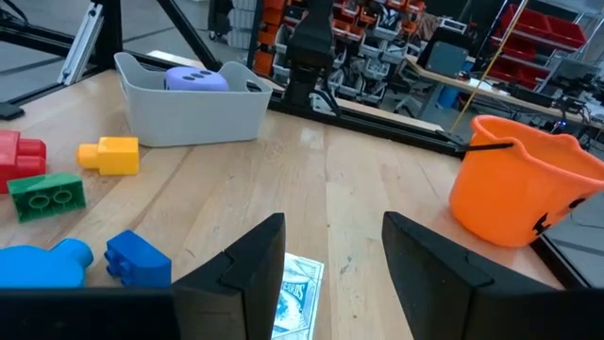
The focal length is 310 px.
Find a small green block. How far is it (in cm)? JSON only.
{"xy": [47, 195], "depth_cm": 26.3}
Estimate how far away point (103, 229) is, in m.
0.273
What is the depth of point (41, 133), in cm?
36.2
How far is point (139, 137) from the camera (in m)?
0.385
